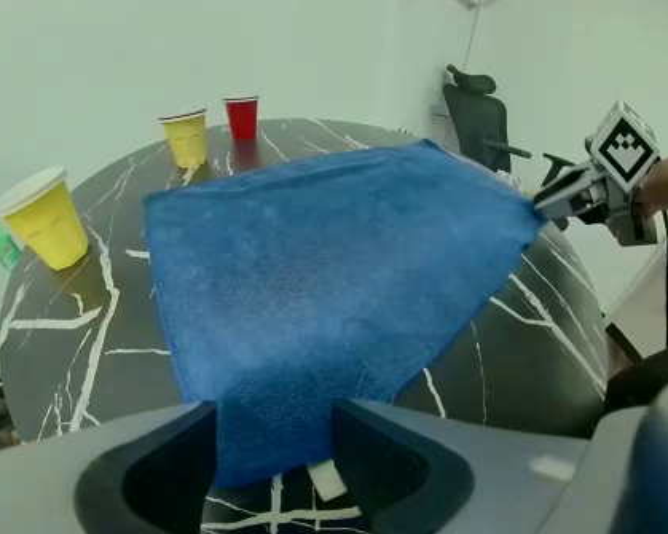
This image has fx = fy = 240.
The red cup seen at (239, 117) is at a depth of 16 in.
Judging by eye, the surface at (118, 263) is 6 in from the camera.
Comparing how far the surface at (190, 501) and the surface at (407, 134) are from the camera, the farther is the surface at (407, 134).
